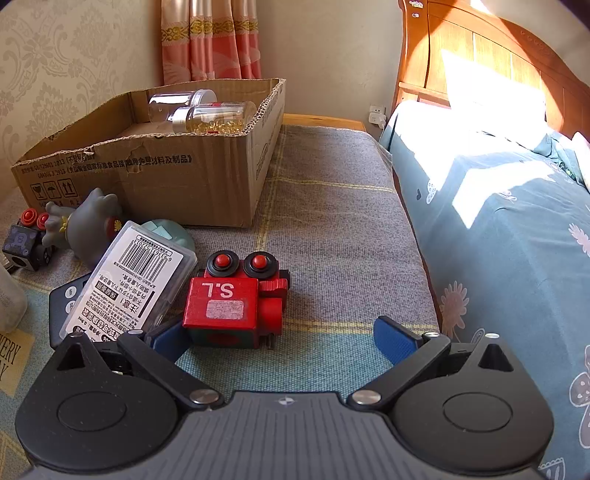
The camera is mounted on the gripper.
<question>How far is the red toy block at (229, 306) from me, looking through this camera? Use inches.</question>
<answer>5.0</answer>
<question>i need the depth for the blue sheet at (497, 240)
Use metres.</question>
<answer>0.440</answer>
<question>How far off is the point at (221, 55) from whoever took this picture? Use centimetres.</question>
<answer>76.7</answer>
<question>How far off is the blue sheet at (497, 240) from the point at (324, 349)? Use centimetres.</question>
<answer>51.2</answer>
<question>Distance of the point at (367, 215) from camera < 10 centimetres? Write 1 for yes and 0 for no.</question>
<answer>0</answer>
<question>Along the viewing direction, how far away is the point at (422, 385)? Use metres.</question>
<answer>0.057</answer>
